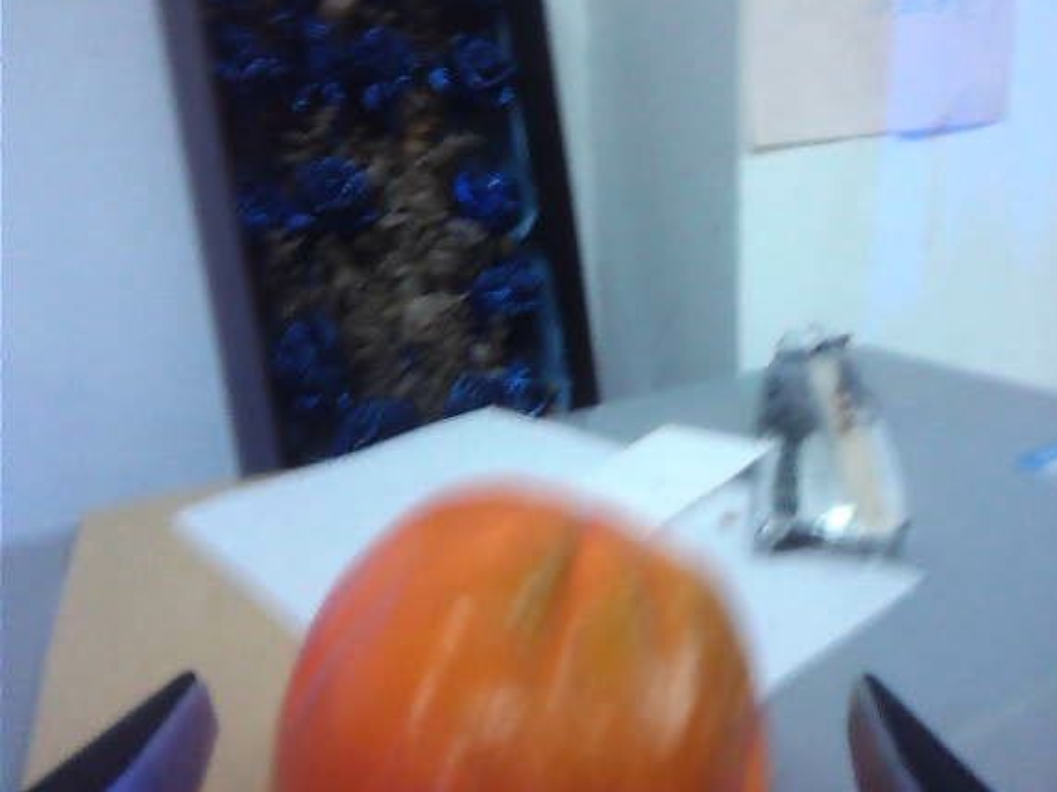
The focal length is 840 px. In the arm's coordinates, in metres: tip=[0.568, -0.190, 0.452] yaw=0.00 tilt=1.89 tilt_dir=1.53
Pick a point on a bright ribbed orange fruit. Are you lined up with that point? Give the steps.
Bright ribbed orange fruit: pixel (510, 645)
Going straight down, the gripper lands at: (538, 782)
Gap right in the picture ≈ -0.004 m
Gap up in the picture ≈ 0.014 m
Picture right, in the arm's axes = (cos(yaw), sin(yaw)) = (cos(0.00), sin(0.00)) = (1.000, 0.000)
Picture up, in the arm's axes = (-sin(yaw), cos(yaw)) = (0.000, 1.000)
Move = gap right × picture right + gap up × picture up = -0.004 × (1.000, 0.000) + 0.014 × (0.000, 1.000) = (-0.004, 0.014) m
Goal = tip + move = (0.568, -0.190) + (-0.004, 0.014) = (0.564, -0.176) m
Distance to move = √((-0.004)² + 0.014²) = 0.015 m
Lined up (within 0.02 m)? 0.015 < 0.02, so yes
